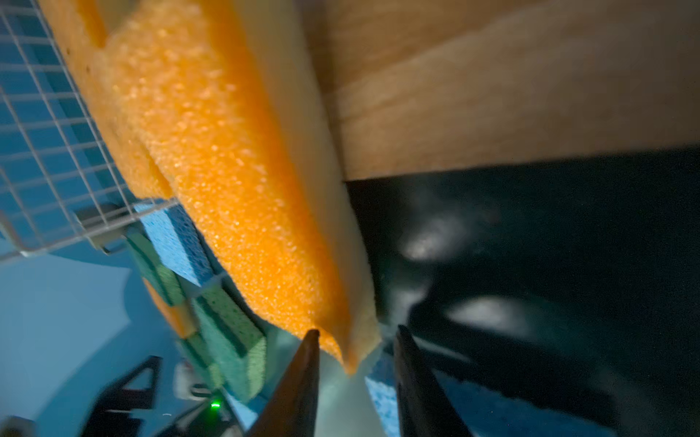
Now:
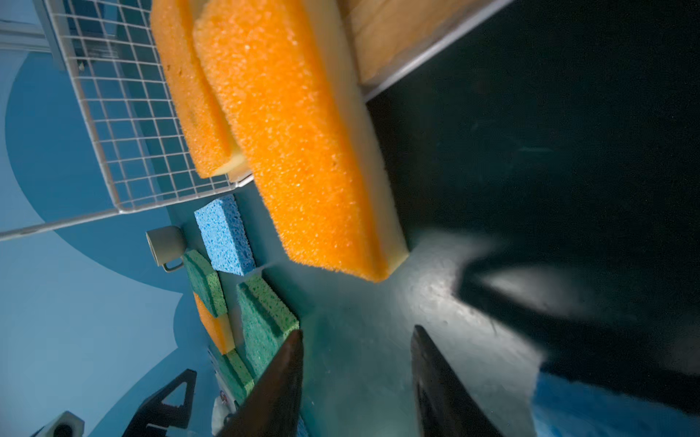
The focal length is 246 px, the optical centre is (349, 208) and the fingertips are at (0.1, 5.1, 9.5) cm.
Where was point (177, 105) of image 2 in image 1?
[89, 105]
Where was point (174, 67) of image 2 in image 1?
[78, 57]
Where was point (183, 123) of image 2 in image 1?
[102, 129]
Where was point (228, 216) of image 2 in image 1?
[176, 224]
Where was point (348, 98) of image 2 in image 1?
[329, 205]
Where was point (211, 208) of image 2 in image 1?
[154, 211]
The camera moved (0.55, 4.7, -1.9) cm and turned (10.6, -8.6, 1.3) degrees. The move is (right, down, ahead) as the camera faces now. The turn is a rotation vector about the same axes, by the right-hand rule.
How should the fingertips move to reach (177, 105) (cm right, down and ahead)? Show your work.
Same point in image 1: (89, 105)
Lens distortion: small
With the camera's turn undone = (89, 105) rotated by (-10.6, 8.6, -1.3) degrees = (166, 169)
Disparity in y = 169 - 105 = 64 px
Pixels from centre = 169 - 208 = -39 px
Depth = (focal length * move down - pixels from centre * move ahead) / disparity = (246 * 4.7 - (-39) * (-1.9)) / 64 = (1156.2 - 74.1) / 64 = 1082.1 / 64 = 16.9 cm
Right of the camera ~ -11.9 cm
Down from the camera ~ -6.6 cm
Offset = (right, down, depth) - fingertips = (-11.9, -6.6, 16.9) - (0.1, 5.1, 9.5) = (-12.0, -11.7, 7.4) cm
Between the fingers? no
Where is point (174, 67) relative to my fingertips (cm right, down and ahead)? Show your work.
Same point in image 1: (78, 57)
Lens distortion: small
With the camera's turn undone = (78, 57) rotated by (-10.6, 8.6, -1.3) degrees = (163, 133)
Disparity in y = 133 - 67 = 66 px
Pixels from centre = 133 - 208 = -75 px
Depth = (focal length * move down - pixels from centre * move ahead) / disparity = (246 * 4.7 - (-75) * (-1.9)) / 66 = (1156.2 - 142.5) / 66 = 1013.7 / 66 = 15.4 cm
Right of the camera ~ -11.0 cm
Down from the camera ~ -8.2 cm
Offset = (right, down, depth) - fingertips = (-11.0, -8.2, 15.4) - (0.1, 5.1, 9.5) = (-11.1, -13.3, 5.9) cm
Between the fingers? no
